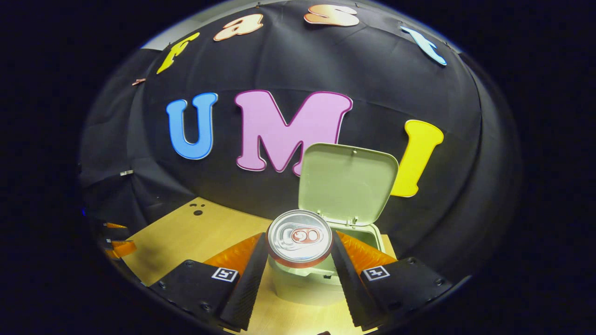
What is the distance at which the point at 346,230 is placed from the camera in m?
0.309

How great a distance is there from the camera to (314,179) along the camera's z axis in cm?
29.7

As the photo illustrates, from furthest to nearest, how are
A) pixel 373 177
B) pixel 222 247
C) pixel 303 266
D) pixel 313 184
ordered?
pixel 222 247
pixel 313 184
pixel 373 177
pixel 303 266

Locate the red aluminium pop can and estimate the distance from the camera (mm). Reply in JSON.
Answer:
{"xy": [300, 238], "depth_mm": 114}

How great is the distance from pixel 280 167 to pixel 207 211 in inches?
20.08

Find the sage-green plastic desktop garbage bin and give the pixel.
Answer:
[308,283]

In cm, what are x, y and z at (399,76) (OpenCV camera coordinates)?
(29.1, -31.7, 26.6)

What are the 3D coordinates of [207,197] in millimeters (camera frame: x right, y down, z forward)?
(-490, 152, 677)

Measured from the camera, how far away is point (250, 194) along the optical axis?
0.583 m

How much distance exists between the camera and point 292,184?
0.507 m

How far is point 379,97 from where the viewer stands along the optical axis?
31.6 cm

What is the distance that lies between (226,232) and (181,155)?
438 millimetres

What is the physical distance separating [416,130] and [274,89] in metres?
0.442

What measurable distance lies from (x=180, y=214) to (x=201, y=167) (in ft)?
1.100

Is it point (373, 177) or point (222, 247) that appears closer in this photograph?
point (373, 177)

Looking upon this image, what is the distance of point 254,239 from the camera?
121mm

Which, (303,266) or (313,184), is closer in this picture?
(303,266)

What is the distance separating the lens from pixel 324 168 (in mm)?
283

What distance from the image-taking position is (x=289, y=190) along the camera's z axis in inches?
20.63
